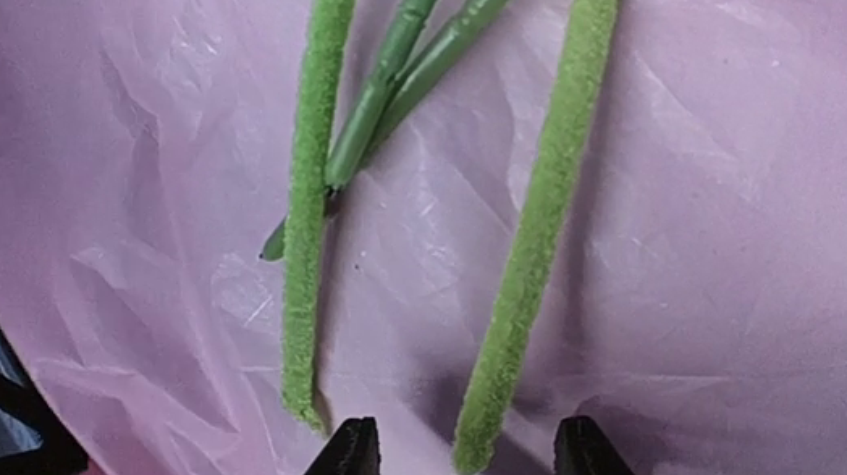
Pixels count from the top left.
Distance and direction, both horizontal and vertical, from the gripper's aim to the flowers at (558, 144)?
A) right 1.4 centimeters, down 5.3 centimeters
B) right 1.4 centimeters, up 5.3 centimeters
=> B
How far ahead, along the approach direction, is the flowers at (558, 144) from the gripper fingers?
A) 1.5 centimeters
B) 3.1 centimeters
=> A
